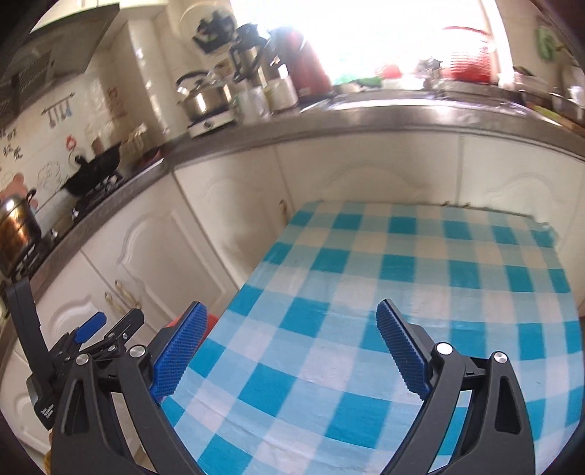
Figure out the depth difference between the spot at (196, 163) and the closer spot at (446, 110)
0.336m
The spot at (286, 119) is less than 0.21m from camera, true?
no
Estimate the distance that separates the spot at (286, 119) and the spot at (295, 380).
0.447m
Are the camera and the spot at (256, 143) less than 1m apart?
yes
